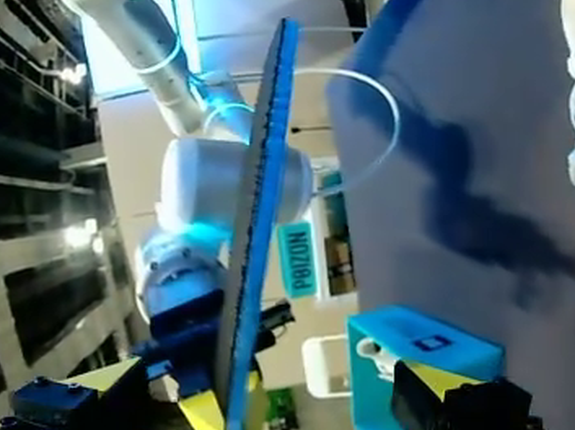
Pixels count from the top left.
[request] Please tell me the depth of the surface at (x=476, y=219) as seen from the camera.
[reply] Its depth is about 18.5in.
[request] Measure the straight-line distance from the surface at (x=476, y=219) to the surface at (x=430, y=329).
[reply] Close to 8.7in.
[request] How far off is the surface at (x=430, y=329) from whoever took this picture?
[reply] 22.0in, roughly.
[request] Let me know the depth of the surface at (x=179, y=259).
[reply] Roughly 12.1in.
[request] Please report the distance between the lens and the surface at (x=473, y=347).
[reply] 17.5in from the camera.
